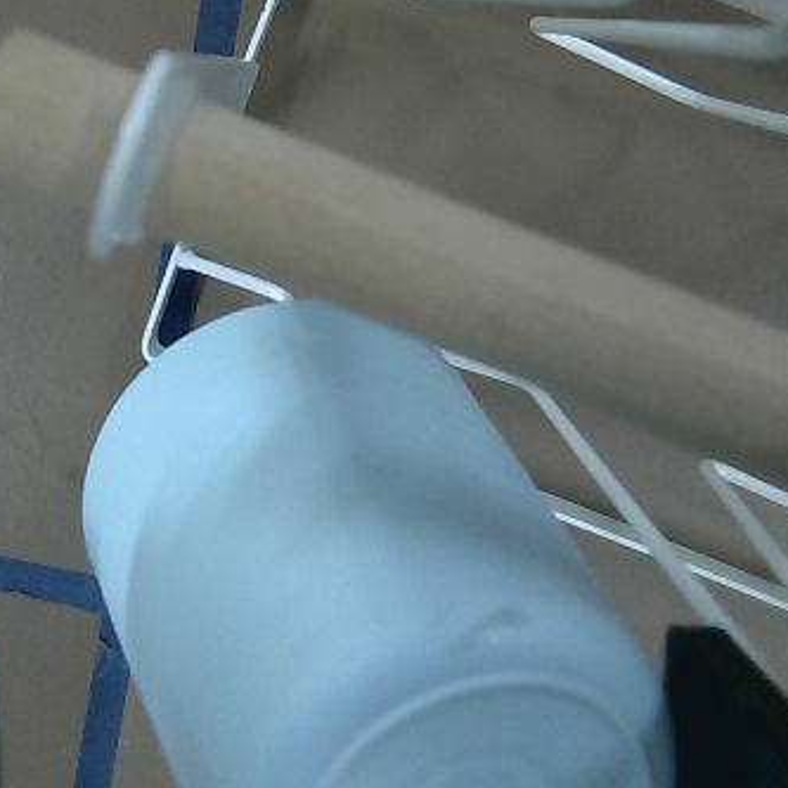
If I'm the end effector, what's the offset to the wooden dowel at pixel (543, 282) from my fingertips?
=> 0.6 inches right, 2.5 inches up and 2.2 inches back, relative to the hand.
